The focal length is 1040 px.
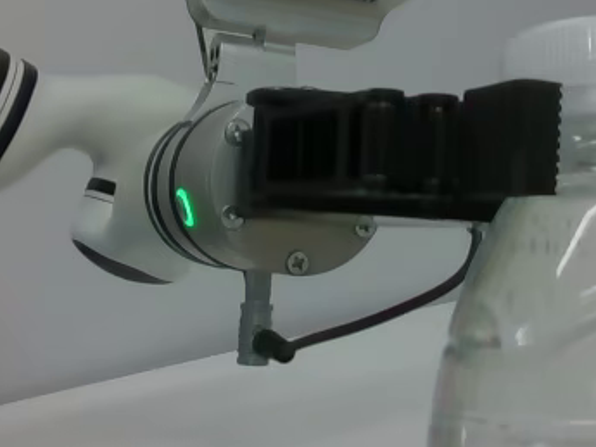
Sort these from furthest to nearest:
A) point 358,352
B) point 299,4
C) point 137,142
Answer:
1. point 358,352
2. point 137,142
3. point 299,4

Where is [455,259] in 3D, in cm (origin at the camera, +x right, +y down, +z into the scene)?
(12.7, 2.9, 84.2)

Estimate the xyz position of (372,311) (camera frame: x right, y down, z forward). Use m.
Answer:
(0.060, 0.071, 0.838)

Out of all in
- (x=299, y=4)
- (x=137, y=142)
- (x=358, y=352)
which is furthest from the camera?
(x=358, y=352)

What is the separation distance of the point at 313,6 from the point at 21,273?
1.639ft

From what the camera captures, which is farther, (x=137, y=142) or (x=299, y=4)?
(x=137, y=142)

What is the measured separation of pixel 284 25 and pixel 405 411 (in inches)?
14.52

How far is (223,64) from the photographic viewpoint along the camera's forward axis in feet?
1.168

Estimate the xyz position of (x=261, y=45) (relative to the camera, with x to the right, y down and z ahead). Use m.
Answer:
(-0.013, -0.062, 0.361)

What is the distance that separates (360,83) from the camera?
2.593 ft

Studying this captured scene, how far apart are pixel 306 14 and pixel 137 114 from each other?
0.124 metres

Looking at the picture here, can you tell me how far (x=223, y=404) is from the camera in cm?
71.9

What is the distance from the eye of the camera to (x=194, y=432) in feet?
2.247

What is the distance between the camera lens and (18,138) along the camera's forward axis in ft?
1.441

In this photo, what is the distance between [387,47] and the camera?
0.788 metres

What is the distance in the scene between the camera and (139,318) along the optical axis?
2.656 ft

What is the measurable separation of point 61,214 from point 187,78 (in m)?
0.137

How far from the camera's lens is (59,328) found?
0.799 m

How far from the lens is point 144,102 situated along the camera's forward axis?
45.0 centimetres

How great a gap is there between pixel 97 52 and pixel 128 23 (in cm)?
3.1

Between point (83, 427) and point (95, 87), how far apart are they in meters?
0.341

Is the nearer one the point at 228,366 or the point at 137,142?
the point at 137,142
